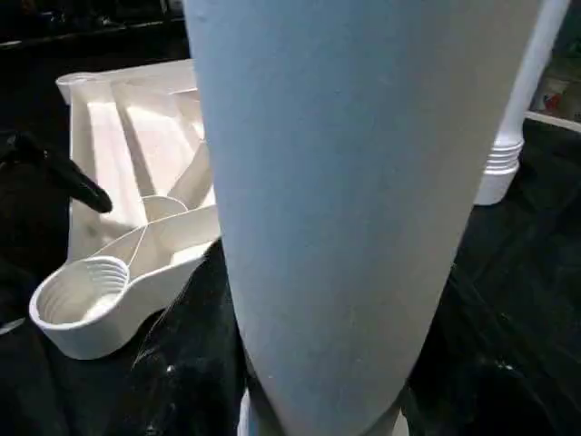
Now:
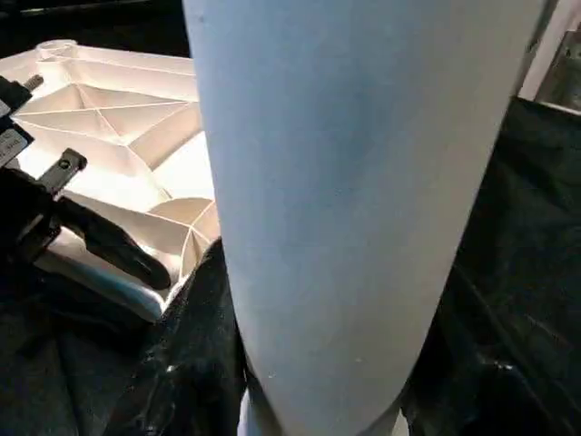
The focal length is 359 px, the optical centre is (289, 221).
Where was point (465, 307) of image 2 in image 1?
on the gripper
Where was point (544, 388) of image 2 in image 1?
on the gripper
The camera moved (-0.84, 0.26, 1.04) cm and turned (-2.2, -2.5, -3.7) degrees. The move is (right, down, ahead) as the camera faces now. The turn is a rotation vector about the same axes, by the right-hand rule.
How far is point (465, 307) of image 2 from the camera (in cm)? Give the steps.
Match in image 1: it moves with the camera, so can't triangulate
Estimated depth ≈ 6.7 cm
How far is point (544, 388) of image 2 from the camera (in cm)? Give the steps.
Match in image 1: it moves with the camera, so can't triangulate
Estimated depth ≈ 5.4 cm
